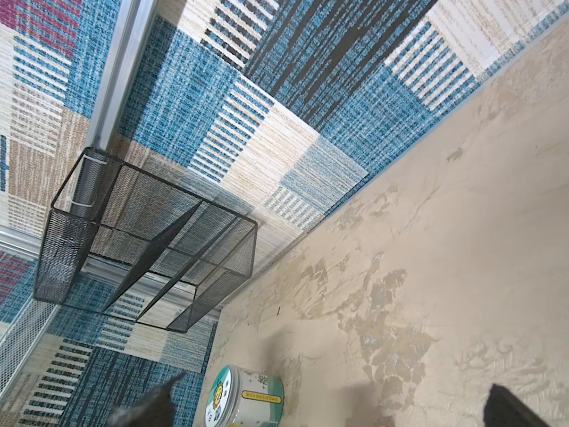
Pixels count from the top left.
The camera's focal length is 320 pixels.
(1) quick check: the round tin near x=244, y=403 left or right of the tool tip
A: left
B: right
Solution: A
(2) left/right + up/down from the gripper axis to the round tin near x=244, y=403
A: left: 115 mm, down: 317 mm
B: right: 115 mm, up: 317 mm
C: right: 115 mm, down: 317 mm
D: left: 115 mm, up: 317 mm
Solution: A
